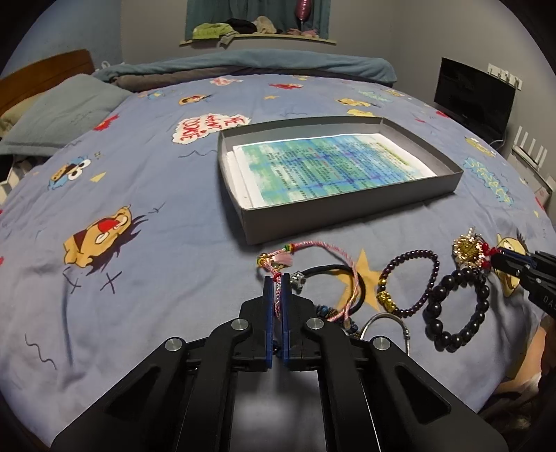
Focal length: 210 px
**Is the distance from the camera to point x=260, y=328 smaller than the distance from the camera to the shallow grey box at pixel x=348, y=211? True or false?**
True

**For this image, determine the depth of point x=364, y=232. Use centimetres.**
Approximately 17.7 cm

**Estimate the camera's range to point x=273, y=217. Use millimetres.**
Approximately 153 mm

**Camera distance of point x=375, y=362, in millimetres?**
Approximately 52 mm

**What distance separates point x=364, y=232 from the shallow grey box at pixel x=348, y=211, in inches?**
Approximately 1.0 in

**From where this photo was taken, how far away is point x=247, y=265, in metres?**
Approximately 0.156 m

